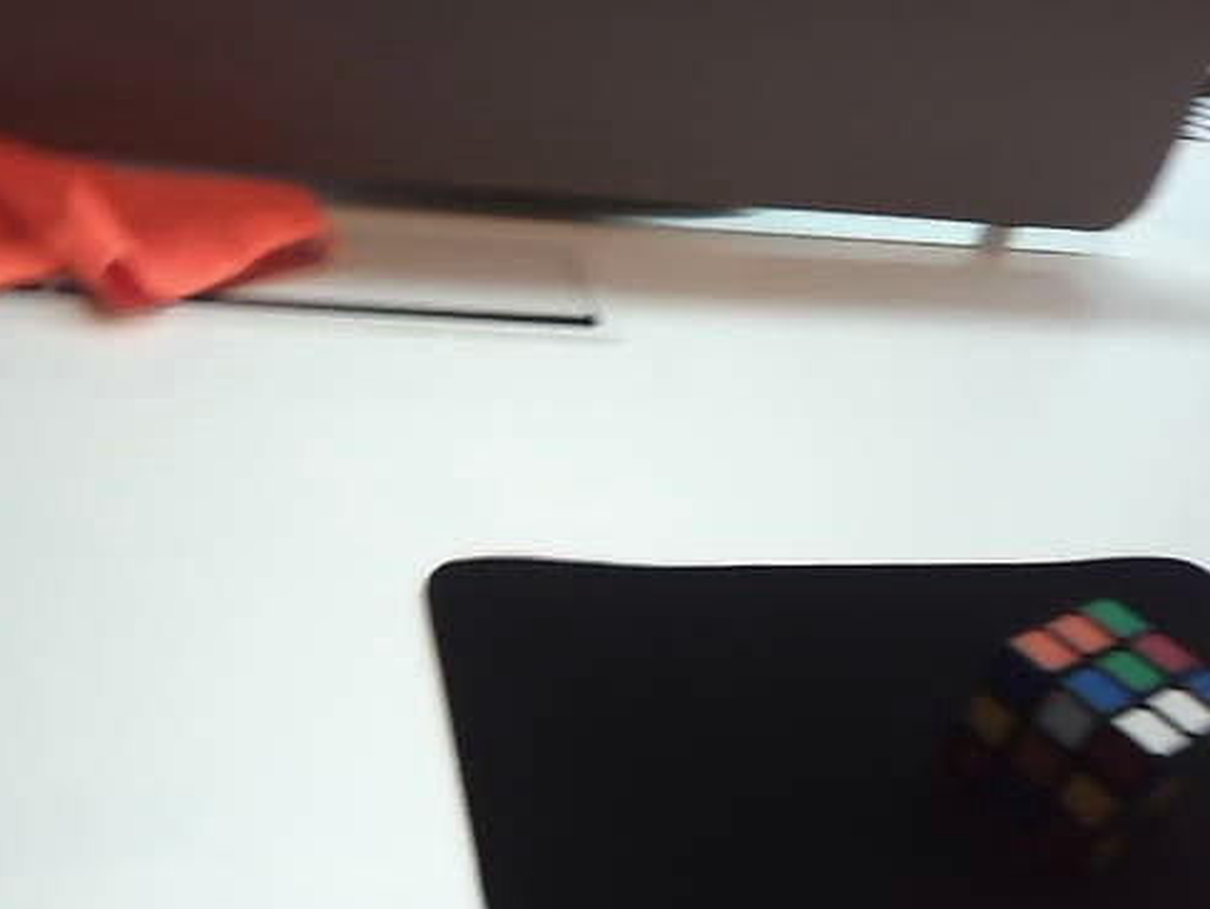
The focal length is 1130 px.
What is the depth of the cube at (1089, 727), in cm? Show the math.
True span ≈ 8.1 cm
Opposite edges: (1013, 828), (1163, 632)
Span in the image = sqrt((1163 - 1013)^2 + (828 - 632)^2) = 247 px
Depth = focal length * true span / span in the image = 1130 * 8.1 / 247 = 37.1 cm
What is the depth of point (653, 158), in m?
0.694
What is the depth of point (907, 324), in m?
0.679
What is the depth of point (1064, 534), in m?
0.529
